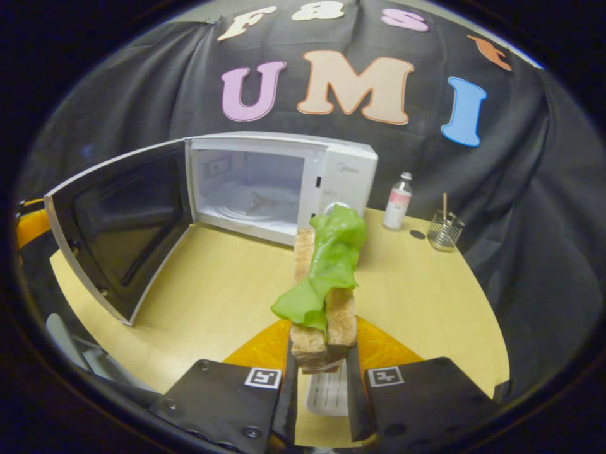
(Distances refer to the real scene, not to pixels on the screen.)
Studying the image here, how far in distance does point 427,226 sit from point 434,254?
0.608 feet

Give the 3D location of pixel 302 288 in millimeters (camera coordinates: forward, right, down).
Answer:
(104, -1, 38)

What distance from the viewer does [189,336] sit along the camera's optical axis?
0.752 ft

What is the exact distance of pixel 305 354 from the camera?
88 millimetres

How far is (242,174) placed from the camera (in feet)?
1.815

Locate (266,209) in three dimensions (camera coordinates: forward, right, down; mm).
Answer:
(481, -90, -49)

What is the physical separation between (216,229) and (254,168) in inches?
8.71

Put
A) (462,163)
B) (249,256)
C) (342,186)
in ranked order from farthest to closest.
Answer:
(462,163) → (249,256) → (342,186)

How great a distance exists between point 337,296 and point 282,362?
0.055 metres

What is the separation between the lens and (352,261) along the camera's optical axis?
0.112m

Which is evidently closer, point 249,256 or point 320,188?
point 320,188

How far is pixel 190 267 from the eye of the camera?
0.358 metres

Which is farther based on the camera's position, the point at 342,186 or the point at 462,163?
the point at 462,163

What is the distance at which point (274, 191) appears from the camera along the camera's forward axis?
55.6 cm

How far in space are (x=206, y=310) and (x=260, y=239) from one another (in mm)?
230

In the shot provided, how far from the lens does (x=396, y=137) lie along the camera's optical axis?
53.0 cm

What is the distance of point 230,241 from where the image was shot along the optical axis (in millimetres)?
444

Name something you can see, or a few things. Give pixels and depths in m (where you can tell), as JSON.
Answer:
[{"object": "small bottle", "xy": [398, 202], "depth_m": 0.515}, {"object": "white tray", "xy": [327, 394]}, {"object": "sandwich", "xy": [325, 287], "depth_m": 0.102}, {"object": "white microwave", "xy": [344, 173], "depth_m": 0.300}, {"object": "wire holder", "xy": [444, 230]}, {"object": "wooden table", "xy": [218, 296], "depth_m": 0.309}]
